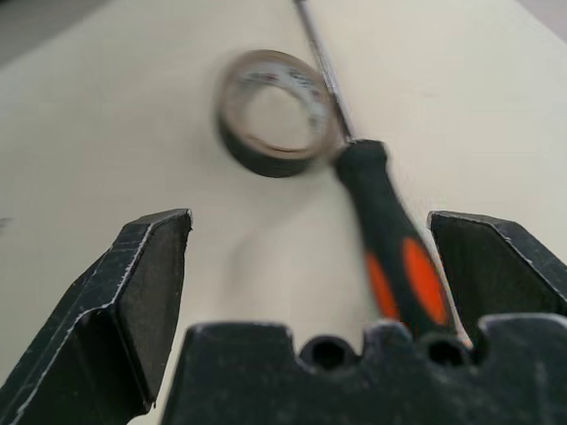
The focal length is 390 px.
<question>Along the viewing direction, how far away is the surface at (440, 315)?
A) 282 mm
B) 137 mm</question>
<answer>B)</answer>
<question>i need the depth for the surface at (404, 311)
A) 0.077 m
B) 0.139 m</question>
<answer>B)</answer>
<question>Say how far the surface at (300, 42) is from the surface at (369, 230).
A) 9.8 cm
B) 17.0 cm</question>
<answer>A)</answer>
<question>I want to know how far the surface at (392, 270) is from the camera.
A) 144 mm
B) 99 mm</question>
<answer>A)</answer>
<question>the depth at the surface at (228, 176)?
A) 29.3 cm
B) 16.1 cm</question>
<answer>B)</answer>
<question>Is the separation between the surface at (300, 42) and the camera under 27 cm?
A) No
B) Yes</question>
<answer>B)</answer>
